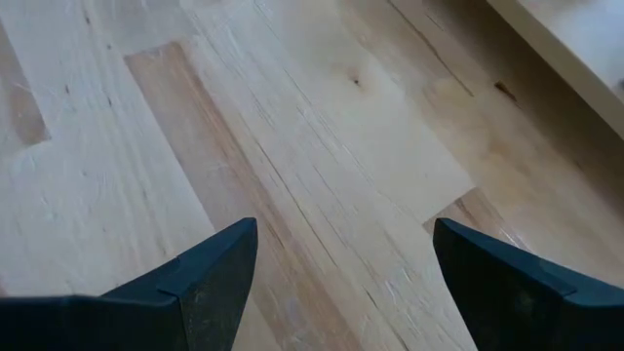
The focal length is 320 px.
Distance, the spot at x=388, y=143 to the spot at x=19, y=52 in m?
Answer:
around 0.198 m
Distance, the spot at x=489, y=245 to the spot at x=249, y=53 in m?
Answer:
around 0.162 m
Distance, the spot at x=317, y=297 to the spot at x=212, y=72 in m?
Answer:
around 0.131 m
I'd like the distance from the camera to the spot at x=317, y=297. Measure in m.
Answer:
around 0.137 m
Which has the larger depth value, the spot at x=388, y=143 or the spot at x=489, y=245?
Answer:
the spot at x=388, y=143
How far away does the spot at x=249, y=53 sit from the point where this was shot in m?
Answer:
around 0.185 m
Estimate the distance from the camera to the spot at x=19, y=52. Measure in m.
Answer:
around 0.160 m
